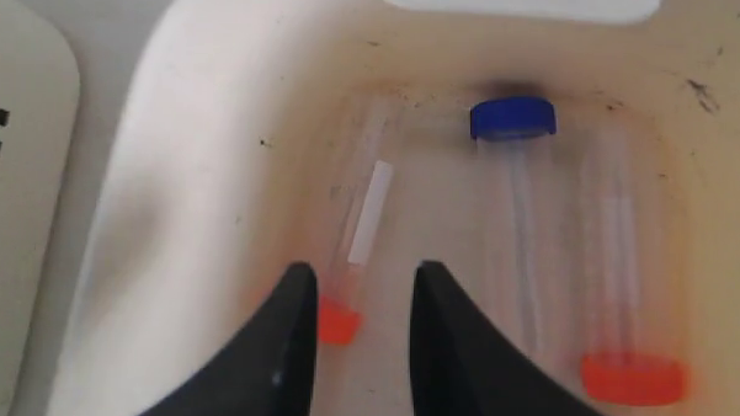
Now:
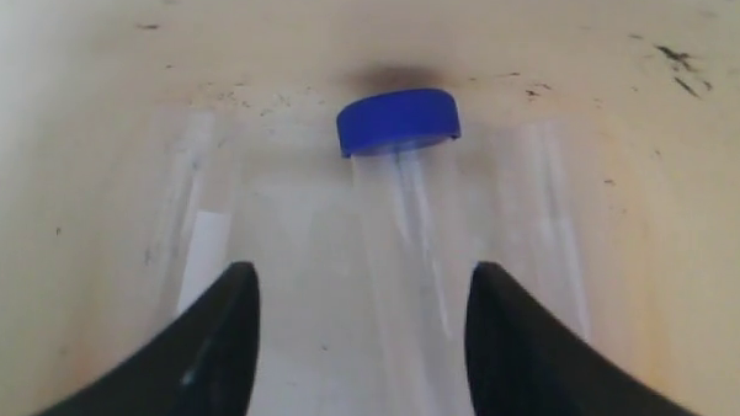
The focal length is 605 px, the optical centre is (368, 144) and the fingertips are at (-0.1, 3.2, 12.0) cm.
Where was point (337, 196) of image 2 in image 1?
[466, 167]
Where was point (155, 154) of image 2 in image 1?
[345, 126]
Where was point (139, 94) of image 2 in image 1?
[344, 83]
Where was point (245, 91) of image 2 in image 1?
[407, 89]
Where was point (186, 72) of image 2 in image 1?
[376, 71]
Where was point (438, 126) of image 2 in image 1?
[540, 125]
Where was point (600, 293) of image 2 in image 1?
[646, 256]
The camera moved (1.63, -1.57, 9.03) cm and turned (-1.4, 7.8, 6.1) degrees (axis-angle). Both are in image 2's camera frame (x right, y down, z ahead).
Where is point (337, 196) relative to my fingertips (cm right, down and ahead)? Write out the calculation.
In image 1: (466, 167)
Lens distortion: small
With the camera's turn undone = (466, 167) rotated by (1.4, -7.8, -6.1) degrees = (384, 146)
Shift in y = 146 - 196 = -50 px
Pixels from centre = 146 - 144 = 2 px
Depth = (focal length · move down - pixels from centre · move ahead) / shift = (605 · (-1.57) - 2 · 9.03) / (-50) = (-949.85 - 18.06) / (-50) = -967.91 / (-50) = 19.4 cm
Right of the camera = (x - centre x) · depth / focal length = (337 - 368) · 19.4 / 605 = -1.0 cm
Down from the camera = (y - centre y) · depth / focal length = (196 - 144) · 19.4 / 605 = 1.7 cm
From the fingertips = (right, down, depth) - fingertips = (-1.0, 1.7, 19.4) - (-0.1, 3.2, 12.0) = (-0.9, -1.5, 7.4) cm
Would the fingertips close on that exact spot? no
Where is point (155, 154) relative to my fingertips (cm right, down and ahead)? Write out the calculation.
In image 1: (345, 126)
Lens distortion: small
With the camera's turn undone = (345, 126) rotated by (1.4, -7.8, -6.1) degrees = (259, 118)
Shift in x = 259 - 155 = 104 px
Pixels from centre = 259 - 368 = -109 px
Depth = (focal length · move right - pixels from centre · move ahead) / shift = (605 · 1.63 - (-109) · 9.03) / 104 = (986.15 - (-984.27)) / 104 = 1970.42 / 104 = 18.9 cm
Right of the camera = (x - centre x) · depth / focal length = (155 - 368) · 18.9 / 605 = -6.7 cm
Down from the camera = (y - centre y) · depth / focal length = (154 - 144) · 18.9 / 605 = 0.3 cm
From the fingertips = (right, down, depth) - fingertips = (-6.7, 0.3, 18.9) - (-0.1, 3.2, 12.0) = (-6.6, -2.9, 6.9) cm
Would the fingertips close on that exact spot? no
